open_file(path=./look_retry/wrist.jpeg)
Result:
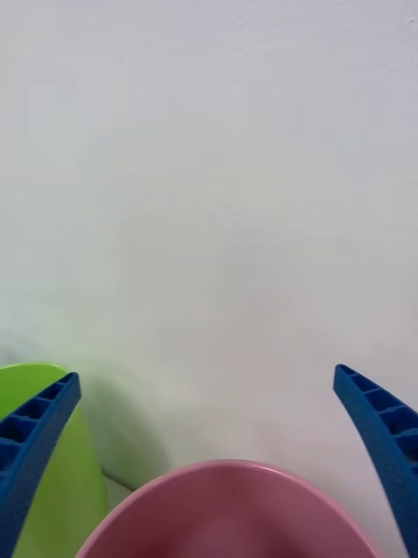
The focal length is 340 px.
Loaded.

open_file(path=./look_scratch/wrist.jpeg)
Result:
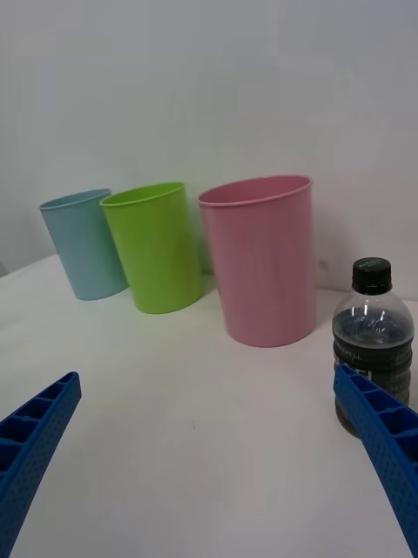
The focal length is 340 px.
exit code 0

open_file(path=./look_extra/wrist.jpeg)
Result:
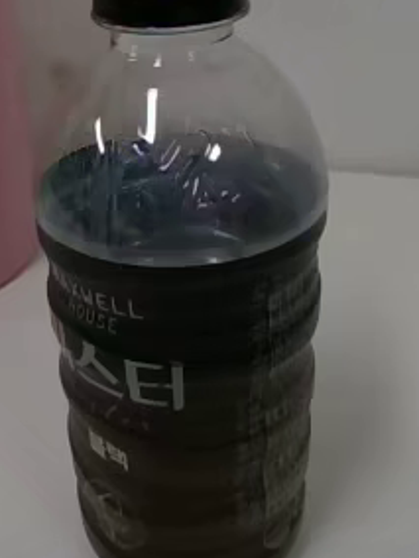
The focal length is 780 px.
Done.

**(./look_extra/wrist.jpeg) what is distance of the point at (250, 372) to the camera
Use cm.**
17.7 cm

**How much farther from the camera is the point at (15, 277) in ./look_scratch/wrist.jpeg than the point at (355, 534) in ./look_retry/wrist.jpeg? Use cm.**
84.0 cm

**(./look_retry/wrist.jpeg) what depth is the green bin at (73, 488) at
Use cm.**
28.4 cm

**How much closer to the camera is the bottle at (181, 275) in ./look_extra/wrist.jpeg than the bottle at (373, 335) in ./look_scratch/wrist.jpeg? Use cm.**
13.2 cm

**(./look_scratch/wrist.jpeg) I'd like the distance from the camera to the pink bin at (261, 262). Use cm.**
44.6 cm

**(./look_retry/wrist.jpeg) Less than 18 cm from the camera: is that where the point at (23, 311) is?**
no

